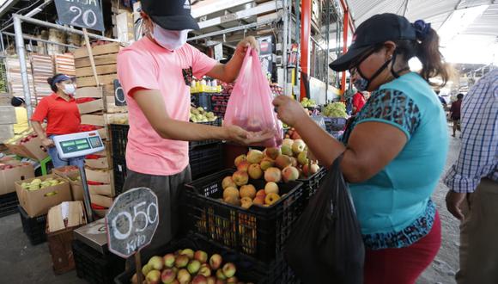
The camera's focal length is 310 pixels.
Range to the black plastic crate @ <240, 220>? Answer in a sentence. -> Relative to the camera, the black plastic crate @ <240, 220> sits at a depth of 117.5 centimetres.
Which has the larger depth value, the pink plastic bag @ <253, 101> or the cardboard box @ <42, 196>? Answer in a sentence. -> Between the pink plastic bag @ <253, 101> and the cardboard box @ <42, 196>, the more distant from the lens is the cardboard box.
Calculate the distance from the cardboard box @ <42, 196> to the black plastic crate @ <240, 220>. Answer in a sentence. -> Measured in 3D, the distance from the cardboard box @ <42, 196> to the black plastic crate @ <240, 220> is 205.2 centimetres.
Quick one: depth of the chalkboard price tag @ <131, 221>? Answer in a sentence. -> Measured from the camera, the chalkboard price tag @ <131, 221> is 98.3 centimetres away.
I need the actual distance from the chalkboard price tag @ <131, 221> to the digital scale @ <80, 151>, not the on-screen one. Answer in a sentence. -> Going straight from the chalkboard price tag @ <131, 221> to the digital scale @ <80, 151> covers 118.0 centimetres.
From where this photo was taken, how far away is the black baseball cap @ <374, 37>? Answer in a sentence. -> The picture puts the black baseball cap @ <374, 37> at a depth of 99.6 centimetres.
